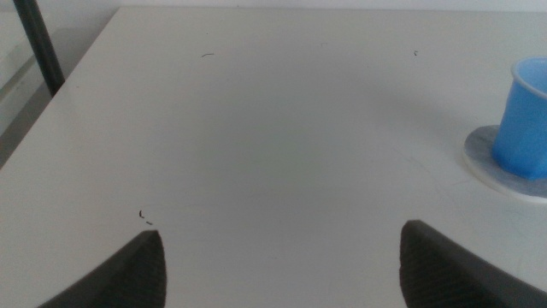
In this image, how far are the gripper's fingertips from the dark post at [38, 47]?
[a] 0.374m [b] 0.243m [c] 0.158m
a
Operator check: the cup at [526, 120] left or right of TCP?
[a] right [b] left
a
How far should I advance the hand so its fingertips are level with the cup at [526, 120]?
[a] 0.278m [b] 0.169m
b
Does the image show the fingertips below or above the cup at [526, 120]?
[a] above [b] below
b
